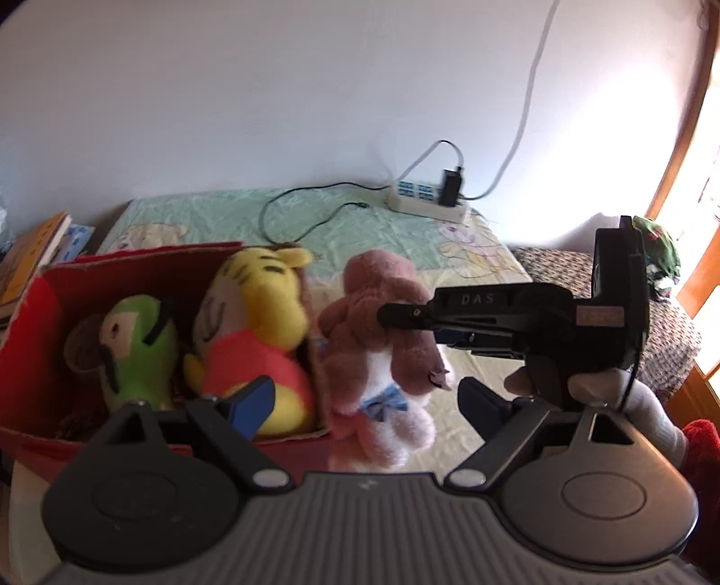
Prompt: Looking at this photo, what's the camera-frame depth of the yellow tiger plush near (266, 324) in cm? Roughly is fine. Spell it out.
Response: twenty-one centimetres

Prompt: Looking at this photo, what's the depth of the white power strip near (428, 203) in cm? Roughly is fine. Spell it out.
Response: sixty-three centimetres

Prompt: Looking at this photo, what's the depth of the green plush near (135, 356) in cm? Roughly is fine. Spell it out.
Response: twenty centimetres

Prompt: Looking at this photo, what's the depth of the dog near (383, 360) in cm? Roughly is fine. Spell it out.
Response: twenty-six centimetres

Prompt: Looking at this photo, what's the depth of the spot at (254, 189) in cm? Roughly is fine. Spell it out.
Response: sixty-four centimetres

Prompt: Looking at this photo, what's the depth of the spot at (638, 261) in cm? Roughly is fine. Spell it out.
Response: fourteen centimetres

